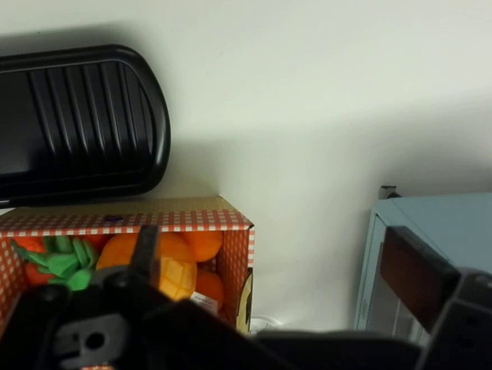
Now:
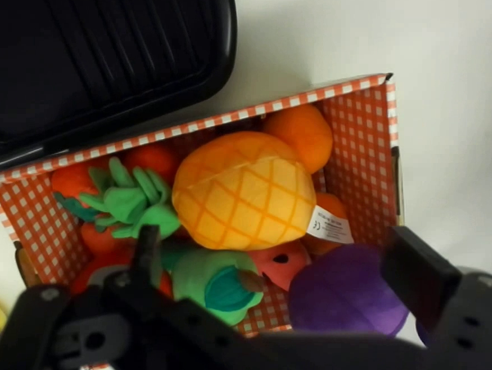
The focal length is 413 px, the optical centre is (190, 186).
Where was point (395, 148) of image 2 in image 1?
[250, 268]
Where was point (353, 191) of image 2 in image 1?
[228, 279]
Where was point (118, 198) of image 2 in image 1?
[57, 261]
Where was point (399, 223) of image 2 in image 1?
[246, 314]
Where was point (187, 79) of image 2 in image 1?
[129, 174]
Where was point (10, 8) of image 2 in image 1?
[6, 98]
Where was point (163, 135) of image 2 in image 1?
[96, 231]
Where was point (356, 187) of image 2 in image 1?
[230, 278]
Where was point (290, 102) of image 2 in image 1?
[185, 228]
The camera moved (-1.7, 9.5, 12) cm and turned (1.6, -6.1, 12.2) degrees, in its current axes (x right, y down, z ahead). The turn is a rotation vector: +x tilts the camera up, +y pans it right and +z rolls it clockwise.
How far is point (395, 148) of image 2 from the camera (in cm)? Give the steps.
Match in image 1: (250, 268)
Lens distortion: small
With the camera's turn undone = (250, 268) rotated by (-1.6, 6.1, -12.2) degrees = (314, 262)
Disparity in y = 262 - 148 = 114 px
Pixels from centre = 262 - 186 = 76 px
Depth = (focal length · move down - pixels from centre · move ahead) / disparity = (413 · 9.5 - 76 · 12) / 114 = (3923.5 - 912) / 114 = 3011.5 / 114 = 26.4 cm
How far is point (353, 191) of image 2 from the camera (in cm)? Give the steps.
Match in image 1: (228, 279)
Lens distortion: small
With the camera's turn undone = (228, 279) rotated by (-1.6, 6.1, -12.2) degrees = (294, 278)
Disparity in y = 278 - 191 = 87 px
Pixels from centre = 278 - 186 = 92 px
Depth = (focal length · move down - pixels from centre · move ahead) / disparity = (413 · 9.5 - 92 · 12) / 87 = (3923.5 - 1104) / 87 = 2819.5 / 87 = 32.4 cm
